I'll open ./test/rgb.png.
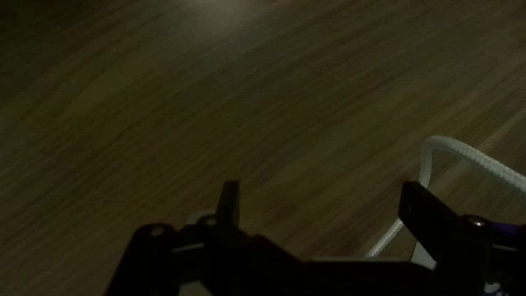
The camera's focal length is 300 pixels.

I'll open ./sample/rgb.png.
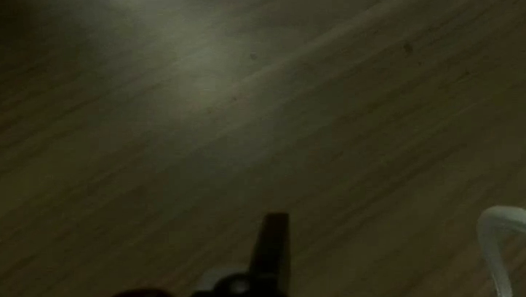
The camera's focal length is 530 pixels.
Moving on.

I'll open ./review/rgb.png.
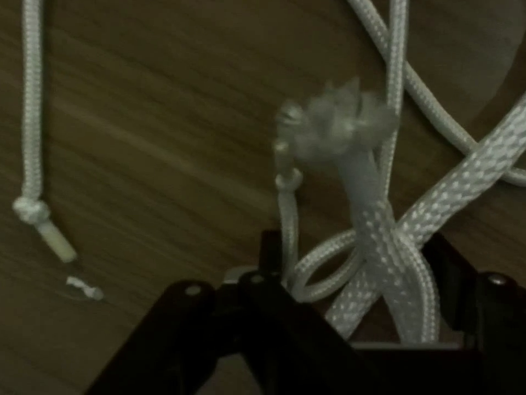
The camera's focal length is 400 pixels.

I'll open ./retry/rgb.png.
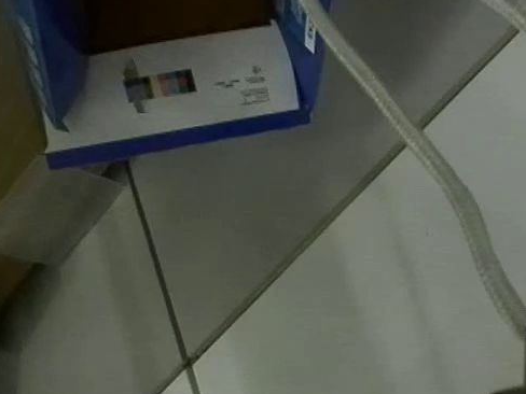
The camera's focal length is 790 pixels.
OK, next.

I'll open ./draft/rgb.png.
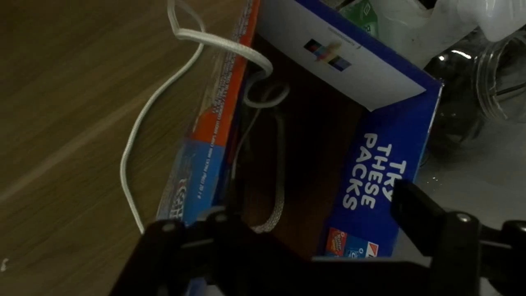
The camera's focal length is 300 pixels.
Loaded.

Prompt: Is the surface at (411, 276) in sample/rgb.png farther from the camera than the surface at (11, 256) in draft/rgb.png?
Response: Nope.

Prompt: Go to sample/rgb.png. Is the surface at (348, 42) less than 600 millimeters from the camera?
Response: Yep.

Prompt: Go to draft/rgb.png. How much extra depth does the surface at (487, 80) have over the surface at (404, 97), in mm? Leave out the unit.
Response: 129

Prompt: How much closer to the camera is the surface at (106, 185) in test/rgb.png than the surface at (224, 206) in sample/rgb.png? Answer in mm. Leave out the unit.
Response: 61

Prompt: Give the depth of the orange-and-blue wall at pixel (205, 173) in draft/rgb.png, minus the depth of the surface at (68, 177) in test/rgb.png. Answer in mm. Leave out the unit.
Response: 32

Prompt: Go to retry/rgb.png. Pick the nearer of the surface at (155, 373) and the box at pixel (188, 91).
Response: box at pixel (188, 91)

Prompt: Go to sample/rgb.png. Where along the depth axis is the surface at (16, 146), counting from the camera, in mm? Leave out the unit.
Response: 228

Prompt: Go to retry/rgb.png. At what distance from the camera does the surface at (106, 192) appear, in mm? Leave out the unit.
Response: 875

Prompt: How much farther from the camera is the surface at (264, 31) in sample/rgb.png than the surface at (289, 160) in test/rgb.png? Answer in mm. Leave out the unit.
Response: 70

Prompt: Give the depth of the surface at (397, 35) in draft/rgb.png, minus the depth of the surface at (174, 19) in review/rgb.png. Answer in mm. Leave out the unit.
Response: 182

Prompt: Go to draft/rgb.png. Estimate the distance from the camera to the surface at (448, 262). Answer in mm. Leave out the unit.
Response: 86

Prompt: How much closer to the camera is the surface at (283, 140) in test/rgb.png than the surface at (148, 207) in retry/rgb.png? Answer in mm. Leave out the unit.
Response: 625

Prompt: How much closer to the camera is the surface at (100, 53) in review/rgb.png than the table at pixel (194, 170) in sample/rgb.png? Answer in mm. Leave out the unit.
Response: 75

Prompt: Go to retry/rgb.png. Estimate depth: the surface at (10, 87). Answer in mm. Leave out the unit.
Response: 761

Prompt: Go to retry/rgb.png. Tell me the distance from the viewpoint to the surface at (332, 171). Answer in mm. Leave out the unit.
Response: 622

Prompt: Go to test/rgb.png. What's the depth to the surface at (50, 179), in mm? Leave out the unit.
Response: 162

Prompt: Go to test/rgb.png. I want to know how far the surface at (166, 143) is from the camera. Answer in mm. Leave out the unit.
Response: 179

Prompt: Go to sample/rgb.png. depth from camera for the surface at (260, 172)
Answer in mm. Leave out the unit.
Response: 239

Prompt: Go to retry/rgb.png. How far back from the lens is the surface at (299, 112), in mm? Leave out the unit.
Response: 522

